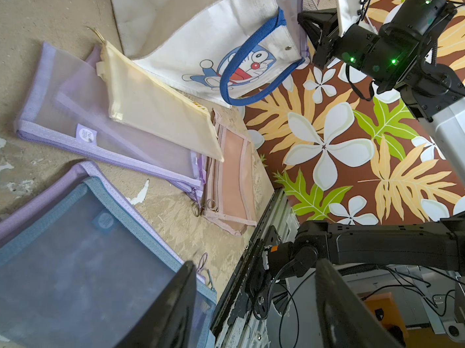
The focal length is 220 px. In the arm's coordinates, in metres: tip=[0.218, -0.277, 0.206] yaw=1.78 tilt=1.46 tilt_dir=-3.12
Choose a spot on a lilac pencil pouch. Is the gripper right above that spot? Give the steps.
Lilac pencil pouch: at (64, 119)
Where the gripper would land: (31, 340)
Gap right in the image ≈ -0.086 m, ignoring height (the point only appears right of the landing spot because of the viewpoint)
Gap up in the image ≈ 0.152 m
Image right, in the arm's axes = (cos(yaw), sin(yaw)) = (cos(1.78), sin(1.78)) = (-0.208, 0.978)
Image up, in the arm's axes = (-sin(yaw), cos(yaw)) = (-0.978, -0.208)
Move = gap right · image right + gap up · image up = -0.086 · (-0.208, 0.978) + 0.152 · (-0.978, -0.208) = (-0.131, -0.116) m
New position = tip + move = (0.218, -0.277) + (-0.131, -0.116) = (0.087, -0.393) m
Distance to move = √((-0.131)² + (-0.116)²) = 0.175 m
Lined up (within 0.02 m)? 0.175 ≥ 0.02, so no
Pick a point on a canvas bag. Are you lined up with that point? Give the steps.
Canvas bag: at (204, 9)
Where the gripper would land: (31, 340)
Gap right in the image ≈ -0.077 m, ignoring height (the point only appears right of the landing spot because of the viewpoint)
Gap up in the image ≈ 0.307 m
Image right, in the arm's axes = (cos(yaw), sin(yaw)) = (cos(1.78), sin(1.78)) = (-0.208, 0.978)
Image up, in the arm's axes = (-sin(yaw), cos(yaw)) = (-0.978, -0.208)
Move = gap right · image right + gap up · image up = -0.077 · (-0.208, 0.978) + 0.307 · (-0.978, -0.208) = (-0.284, -0.139) m
New position = tip + move = (0.218, -0.277) + (-0.284, -0.139) = (-0.066, -0.416) m
Distance to move = √((-0.284)² + (-0.139)²) = 0.316 m
Lined up (within 0.02 m)? 0.316 ≥ 0.02, so no
